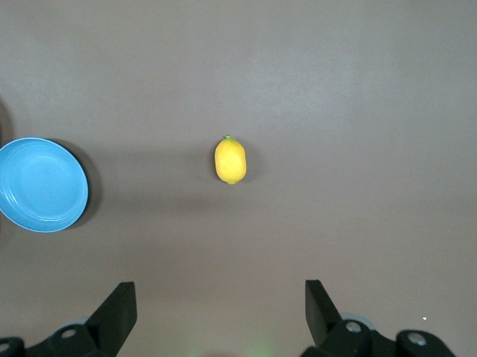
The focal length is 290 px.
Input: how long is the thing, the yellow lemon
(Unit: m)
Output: 0.094 m.
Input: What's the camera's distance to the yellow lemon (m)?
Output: 0.535 m.
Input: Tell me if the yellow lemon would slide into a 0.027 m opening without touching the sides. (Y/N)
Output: N.
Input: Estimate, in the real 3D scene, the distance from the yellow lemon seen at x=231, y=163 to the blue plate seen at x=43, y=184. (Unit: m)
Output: 0.399 m.
